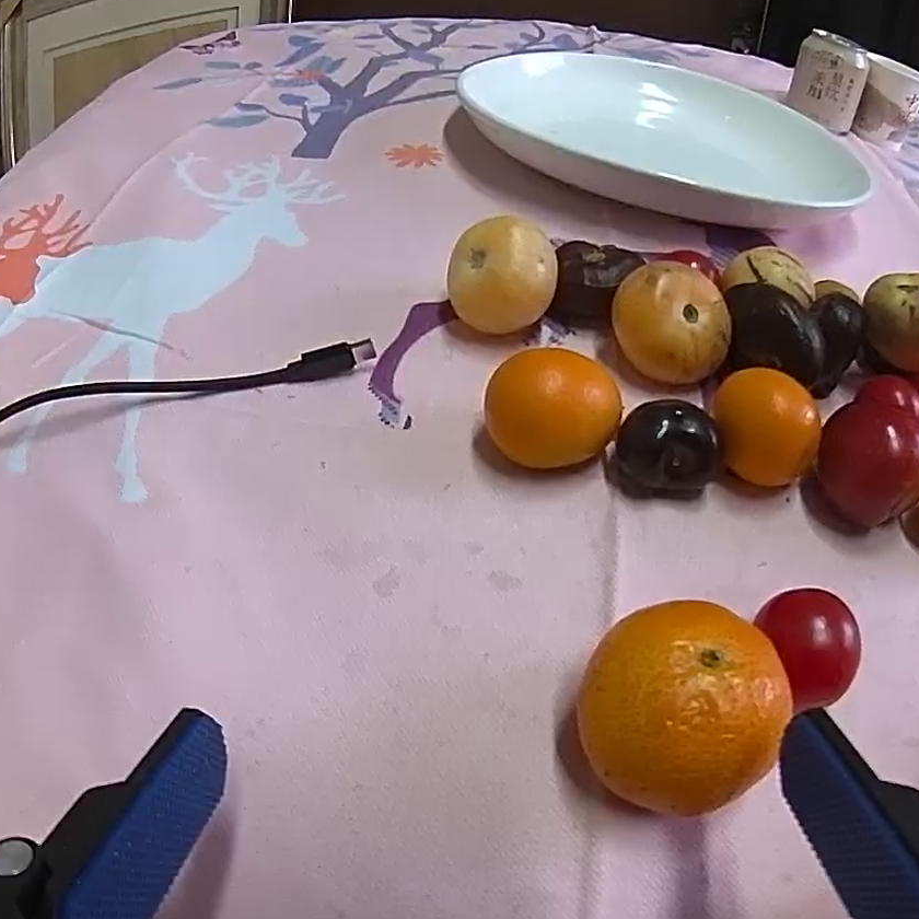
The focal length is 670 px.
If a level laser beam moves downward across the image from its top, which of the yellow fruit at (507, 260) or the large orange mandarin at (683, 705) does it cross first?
the yellow fruit
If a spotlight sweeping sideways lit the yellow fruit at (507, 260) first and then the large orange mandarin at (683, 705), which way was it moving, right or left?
right
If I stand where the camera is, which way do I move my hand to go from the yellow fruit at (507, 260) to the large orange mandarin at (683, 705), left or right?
right
